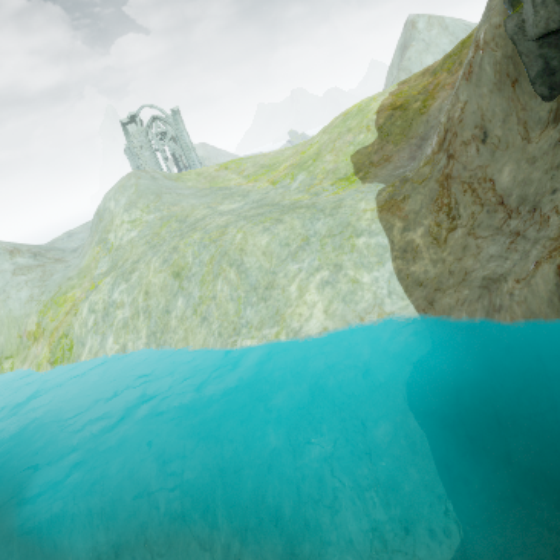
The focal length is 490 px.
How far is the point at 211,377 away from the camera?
19903mm

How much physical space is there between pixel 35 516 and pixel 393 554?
581 inches

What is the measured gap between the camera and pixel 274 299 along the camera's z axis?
1998cm

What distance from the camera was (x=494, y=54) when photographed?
16625mm

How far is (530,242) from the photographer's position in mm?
14102

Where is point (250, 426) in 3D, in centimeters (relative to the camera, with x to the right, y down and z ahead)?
(-99, 484, 1739)

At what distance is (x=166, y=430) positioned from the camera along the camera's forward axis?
1989cm

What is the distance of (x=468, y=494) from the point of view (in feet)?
45.1

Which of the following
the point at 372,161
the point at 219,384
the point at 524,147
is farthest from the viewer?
the point at 372,161

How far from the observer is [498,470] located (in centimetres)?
1375

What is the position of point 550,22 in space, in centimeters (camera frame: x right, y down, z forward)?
(791, -756, 1335)

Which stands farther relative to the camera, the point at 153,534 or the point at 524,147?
the point at 153,534

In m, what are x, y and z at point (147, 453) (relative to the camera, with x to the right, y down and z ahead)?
(-5.01, 6.46, 19.68)

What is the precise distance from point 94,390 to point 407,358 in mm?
15900

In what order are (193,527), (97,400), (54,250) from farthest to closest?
(54,250) > (97,400) > (193,527)

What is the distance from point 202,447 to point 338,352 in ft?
19.7

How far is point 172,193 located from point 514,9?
23148 millimetres

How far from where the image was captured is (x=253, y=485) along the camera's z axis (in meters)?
16.6

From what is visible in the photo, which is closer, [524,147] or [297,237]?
[524,147]

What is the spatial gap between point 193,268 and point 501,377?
46.6 feet

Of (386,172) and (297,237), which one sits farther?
(386,172)

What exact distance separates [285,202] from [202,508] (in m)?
14.9

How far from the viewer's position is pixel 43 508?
20.7 m
